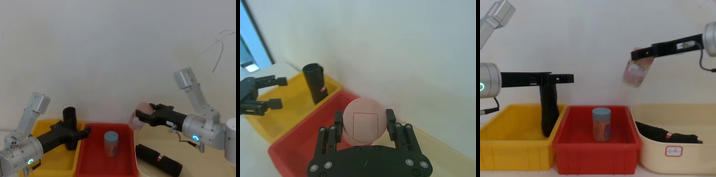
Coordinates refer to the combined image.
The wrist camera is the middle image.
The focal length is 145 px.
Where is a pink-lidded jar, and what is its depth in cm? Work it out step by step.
Location: (364, 124)
Edges: (342, 121), (386, 121)
Span in pixels = 386 - 342 = 44 px
True span: about 4.9 cm
Distance = focal length * true span / span in pixels = 145 * 4.9 / 44 = 16.1 cm
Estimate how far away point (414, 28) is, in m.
0.23
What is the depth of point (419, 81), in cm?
27.7
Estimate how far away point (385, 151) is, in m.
0.11
